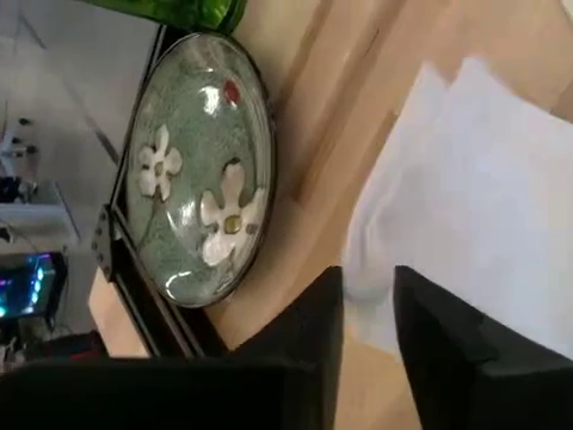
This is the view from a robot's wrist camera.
I need to line up with the white cloth at (542,220). How far sideways?
[1] 8.1 cm to the right
[2] 8.1 cm to the left
1
remaining TCP advance to the white cloth at (542,220)?
[1] 9.1 cm
[2] 5.4 cm
2
